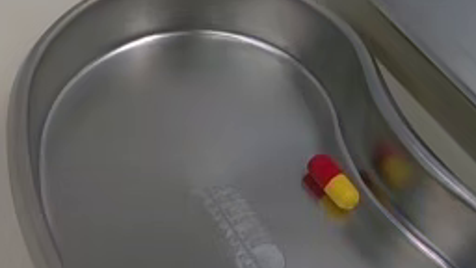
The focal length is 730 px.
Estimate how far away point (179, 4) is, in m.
0.244
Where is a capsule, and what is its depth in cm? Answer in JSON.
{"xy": [328, 174], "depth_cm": 21.8}
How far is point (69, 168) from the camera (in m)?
0.213
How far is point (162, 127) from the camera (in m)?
0.228
